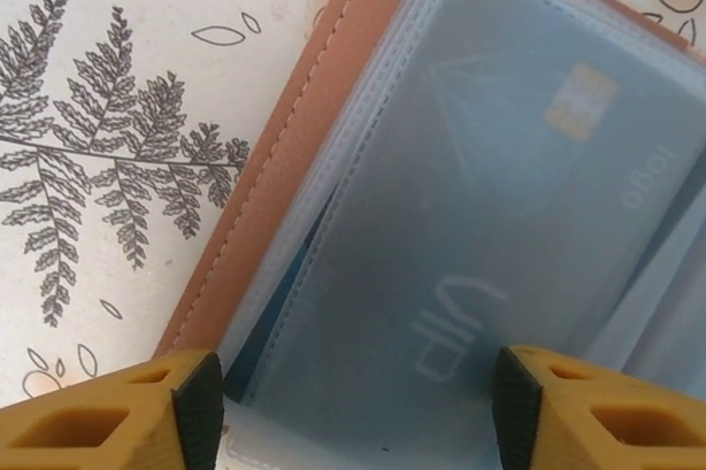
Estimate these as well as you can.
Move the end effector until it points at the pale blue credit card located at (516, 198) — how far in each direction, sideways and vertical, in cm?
2.7 cm right, 2.9 cm up.
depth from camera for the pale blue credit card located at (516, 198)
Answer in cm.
9.2 cm.
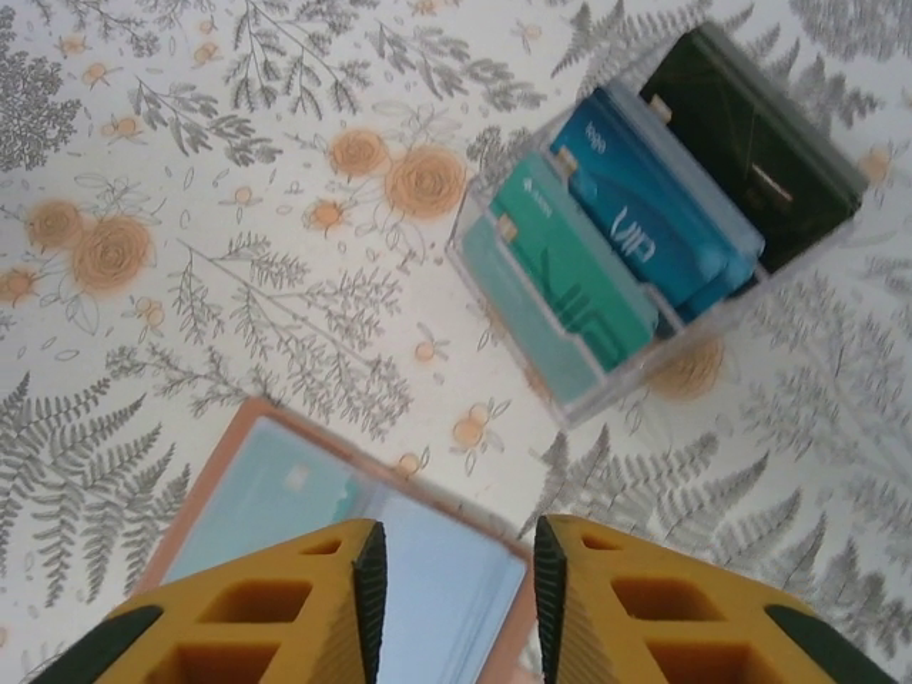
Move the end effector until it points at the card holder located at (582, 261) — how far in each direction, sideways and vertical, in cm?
4.8 cm right, 0.3 cm up.
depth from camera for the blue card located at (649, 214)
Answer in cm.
21.0 cm.
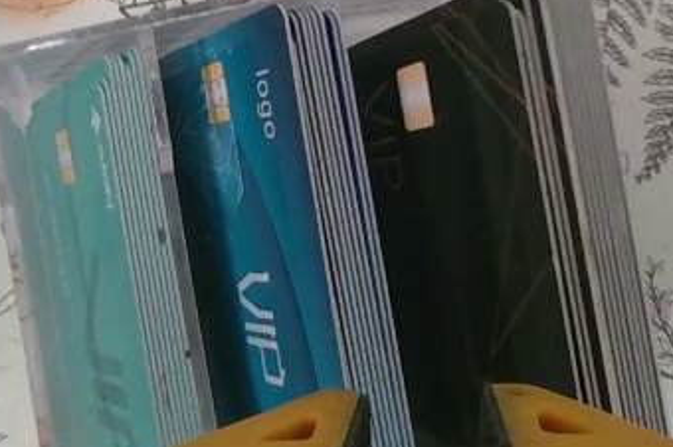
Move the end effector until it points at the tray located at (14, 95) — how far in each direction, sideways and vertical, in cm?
9.8 cm left, 0.0 cm up.
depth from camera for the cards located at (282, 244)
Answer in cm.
13.1 cm.
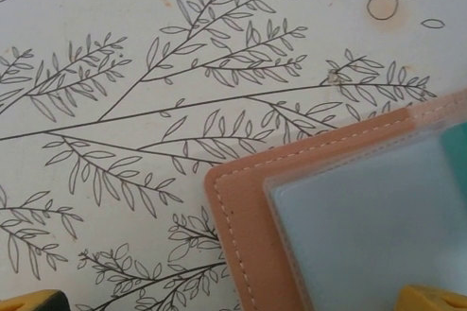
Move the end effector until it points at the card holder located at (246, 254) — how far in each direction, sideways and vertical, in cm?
0.4 cm right, 0.9 cm up.
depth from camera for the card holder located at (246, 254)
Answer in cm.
9.8 cm.
